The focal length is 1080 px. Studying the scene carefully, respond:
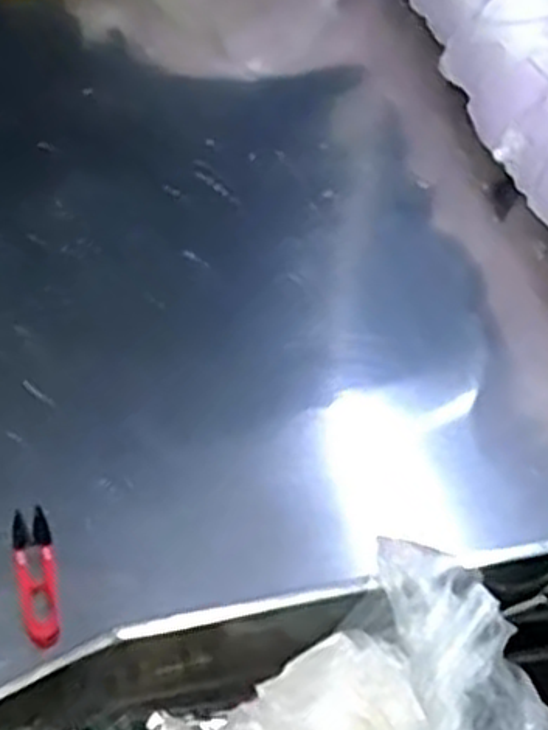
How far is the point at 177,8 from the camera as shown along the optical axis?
1.463 metres

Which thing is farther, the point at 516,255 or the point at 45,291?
the point at 516,255

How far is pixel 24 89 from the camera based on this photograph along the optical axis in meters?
1.072

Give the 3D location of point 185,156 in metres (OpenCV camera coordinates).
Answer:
(-0.083, -0.195, 1.021)

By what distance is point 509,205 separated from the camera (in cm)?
103.2

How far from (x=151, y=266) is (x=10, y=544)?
29.7 centimetres

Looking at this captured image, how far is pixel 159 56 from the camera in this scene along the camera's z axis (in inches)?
71.95

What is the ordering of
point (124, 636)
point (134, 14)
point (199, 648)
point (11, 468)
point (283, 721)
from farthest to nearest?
1. point (134, 14)
2. point (11, 468)
3. point (199, 648)
4. point (124, 636)
5. point (283, 721)

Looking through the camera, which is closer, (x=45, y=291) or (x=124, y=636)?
(x=124, y=636)

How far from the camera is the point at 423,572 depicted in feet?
1.793

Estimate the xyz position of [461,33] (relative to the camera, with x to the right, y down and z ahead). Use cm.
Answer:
(18.1, -31.8, 105.7)

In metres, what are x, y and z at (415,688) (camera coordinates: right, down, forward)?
(0.066, 0.152, 0.498)

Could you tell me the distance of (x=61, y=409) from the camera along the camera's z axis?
0.772 m

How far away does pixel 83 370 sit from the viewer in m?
0.809

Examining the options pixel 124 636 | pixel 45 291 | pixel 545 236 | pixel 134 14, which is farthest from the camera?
pixel 134 14

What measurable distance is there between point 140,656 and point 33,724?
69 mm

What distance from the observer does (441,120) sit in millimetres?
1145

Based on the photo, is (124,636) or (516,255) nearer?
(124,636)

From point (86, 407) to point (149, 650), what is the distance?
22.2cm

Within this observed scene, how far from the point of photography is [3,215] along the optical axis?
92.2 cm

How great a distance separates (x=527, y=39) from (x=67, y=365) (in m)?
0.506

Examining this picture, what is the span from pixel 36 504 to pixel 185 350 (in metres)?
0.189

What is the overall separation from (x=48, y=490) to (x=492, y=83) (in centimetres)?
56.9
